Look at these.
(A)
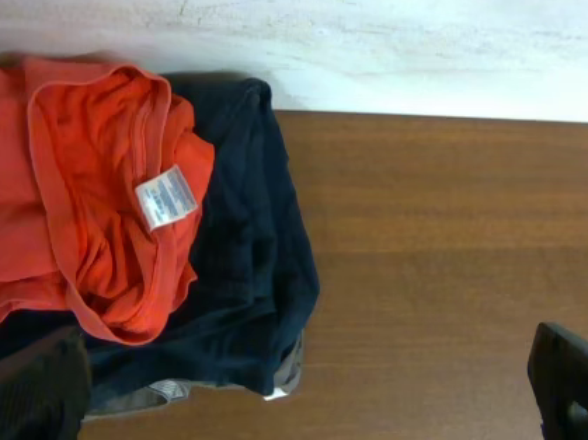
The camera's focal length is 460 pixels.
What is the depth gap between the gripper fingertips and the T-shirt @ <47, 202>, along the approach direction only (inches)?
about 7.3 inches
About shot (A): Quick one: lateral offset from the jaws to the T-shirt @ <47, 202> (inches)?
6.7 inches left
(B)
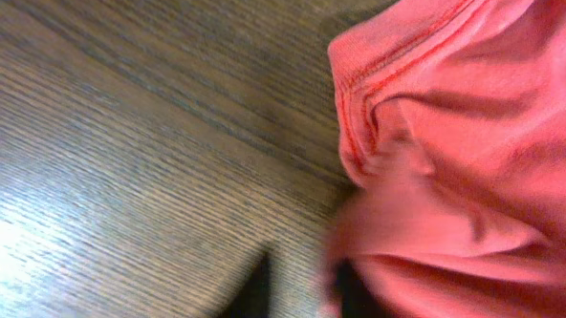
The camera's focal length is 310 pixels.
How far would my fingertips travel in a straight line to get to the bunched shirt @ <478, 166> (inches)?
about 3.0 inches
